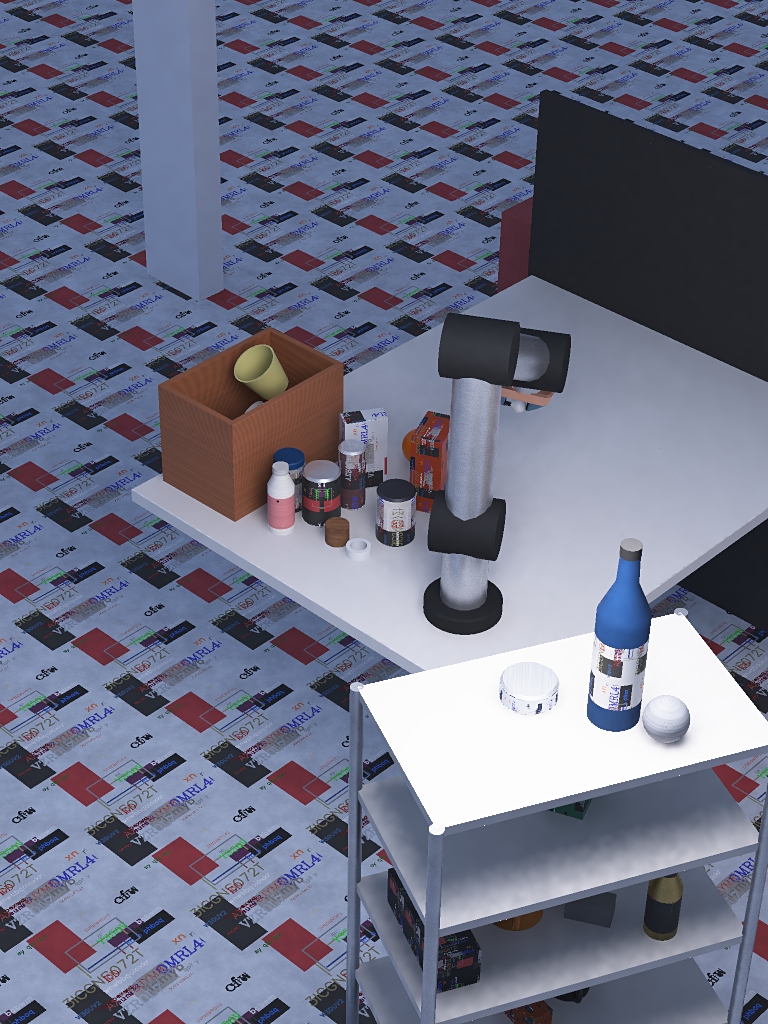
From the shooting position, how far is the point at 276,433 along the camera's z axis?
3938mm

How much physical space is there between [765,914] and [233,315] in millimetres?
2522

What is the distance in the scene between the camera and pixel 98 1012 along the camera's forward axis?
378.1 cm

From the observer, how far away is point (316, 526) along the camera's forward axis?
12.931 ft

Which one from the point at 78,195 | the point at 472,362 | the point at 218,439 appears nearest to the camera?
the point at 472,362

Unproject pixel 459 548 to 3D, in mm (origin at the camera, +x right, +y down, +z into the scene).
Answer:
(131, 63, 3601)

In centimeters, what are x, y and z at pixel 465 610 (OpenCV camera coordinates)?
(14.5, 17.5, 369.1)

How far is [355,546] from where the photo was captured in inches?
153.10

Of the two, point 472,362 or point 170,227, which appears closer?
point 472,362

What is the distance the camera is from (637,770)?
9.425ft

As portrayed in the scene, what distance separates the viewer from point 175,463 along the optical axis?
157.72 inches

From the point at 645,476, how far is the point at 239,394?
81.8 centimetres

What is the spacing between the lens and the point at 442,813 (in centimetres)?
279.7

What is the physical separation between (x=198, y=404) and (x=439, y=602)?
59.9 cm

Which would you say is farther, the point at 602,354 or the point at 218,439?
the point at 602,354

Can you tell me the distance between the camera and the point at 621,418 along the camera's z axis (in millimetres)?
4273

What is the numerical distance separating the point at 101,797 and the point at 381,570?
841mm
